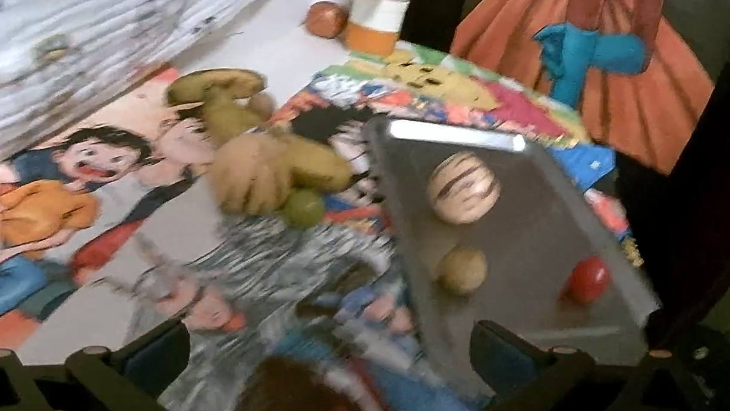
What's the camera's distance to the striped melon in cm?
Roughly 30.1 centimeters.

Is the green fruit at (305, 208)'s width under 1 centimeter?
Nope.

How far would I have to move to get from the metal tray at (450, 131) to the green fruit at (305, 208) in a straight line in cm?
Roughly 22.4 centimeters.

Can you estimate how far the striped melon at (461, 189) is from the red tomato at (587, 278) in cm?
Roughly 11.1 centimeters.

Planning a pinch grasp on the small brown fruit at (461, 270): how wide is it in cm?
Roughly 3.2 centimeters.

How much is the width of the striped melon in cm?
Roughly 5.2 centimeters.

